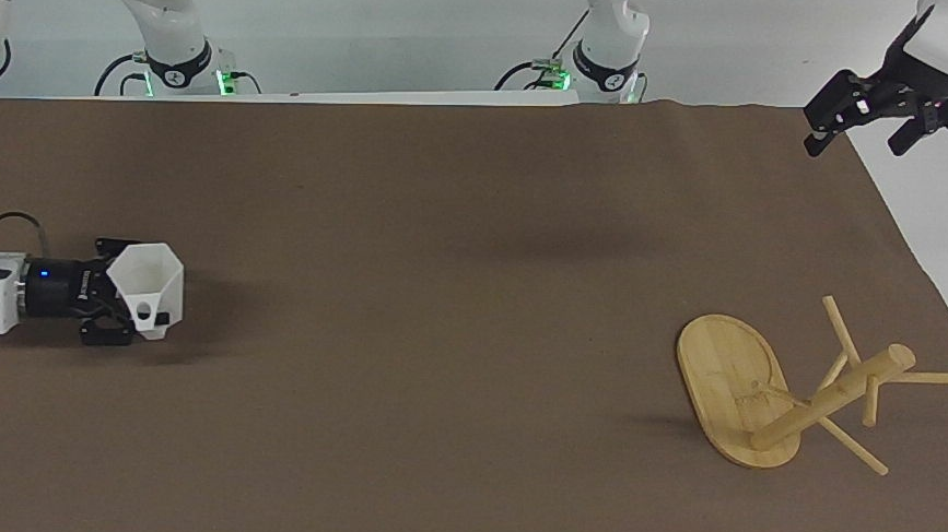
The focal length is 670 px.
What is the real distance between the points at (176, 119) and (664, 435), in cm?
94.2
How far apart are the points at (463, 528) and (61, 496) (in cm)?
49.6
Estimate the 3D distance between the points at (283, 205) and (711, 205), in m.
0.704
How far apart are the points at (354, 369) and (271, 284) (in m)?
0.188
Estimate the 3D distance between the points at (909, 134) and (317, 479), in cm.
76.3
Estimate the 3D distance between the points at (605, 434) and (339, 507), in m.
0.361
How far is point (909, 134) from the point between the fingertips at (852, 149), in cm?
5.0
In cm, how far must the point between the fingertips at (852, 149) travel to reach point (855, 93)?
11.6
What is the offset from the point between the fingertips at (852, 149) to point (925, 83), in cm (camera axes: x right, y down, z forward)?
-2.1, -4.2, -12.1
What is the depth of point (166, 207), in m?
1.101
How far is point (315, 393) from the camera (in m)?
0.918
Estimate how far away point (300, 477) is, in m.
0.851
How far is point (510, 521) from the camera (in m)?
0.825
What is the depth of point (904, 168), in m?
1.180
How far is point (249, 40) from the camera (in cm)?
186.8
